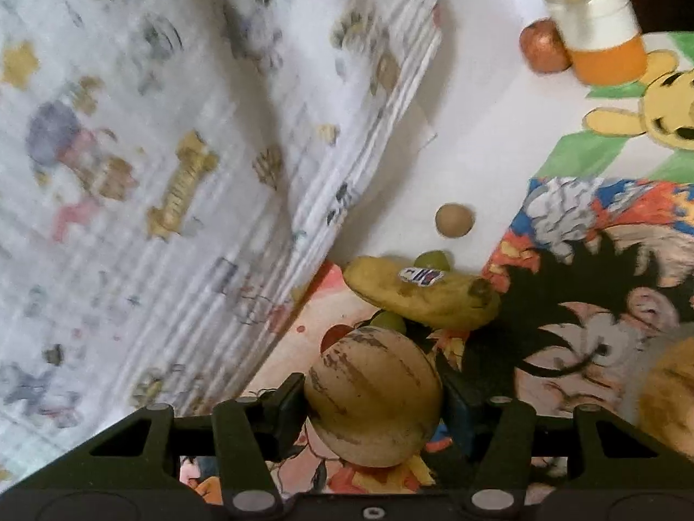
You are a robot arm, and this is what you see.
Query: Suppose a robot must pull the small brown round fruit at pixel (543, 48), not push it, so it lines up with the image centre. Which side of the small brown round fruit at pixel (543, 48) should the gripper hold, left or right?
Result: left
Query: If a robot cleared objects in order of distance from the camera, farthest first, would the small brown round fruit at pixel (543, 48) be cleared before the banana?
Result: yes
Query: If the photo were rotated 180 degrees, would the banana be to the left or right of the small brown round fruit at pixel (543, 48)?
Result: right
Query: If the camera focused exactly on the small brown round fruit at pixel (543, 48), would the banana be blurred because it lies in front of the focus or behind the focus?
Result: in front of the focus
